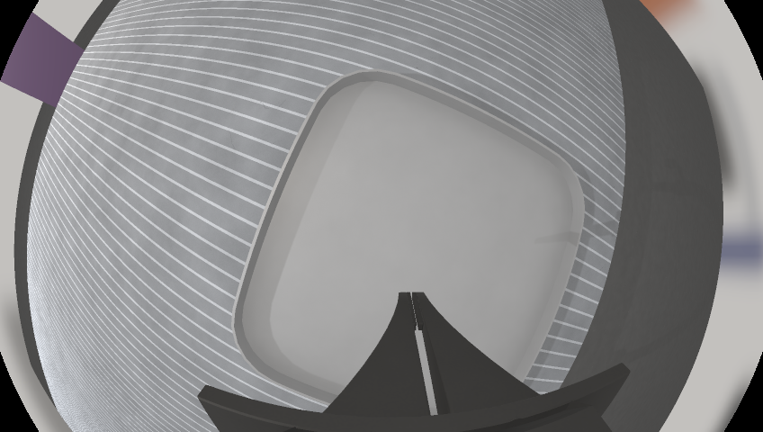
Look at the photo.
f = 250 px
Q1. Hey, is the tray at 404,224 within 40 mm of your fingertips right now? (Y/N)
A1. N

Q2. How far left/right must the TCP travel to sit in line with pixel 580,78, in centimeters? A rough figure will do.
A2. 25 cm right

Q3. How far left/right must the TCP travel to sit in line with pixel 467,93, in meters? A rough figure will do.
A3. 0.07 m right

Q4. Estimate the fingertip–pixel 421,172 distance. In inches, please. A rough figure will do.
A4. Approx. 4 in

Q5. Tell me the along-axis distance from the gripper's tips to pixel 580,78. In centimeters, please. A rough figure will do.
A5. Approx. 13 cm

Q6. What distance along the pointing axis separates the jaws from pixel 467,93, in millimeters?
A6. Approx. 108 mm

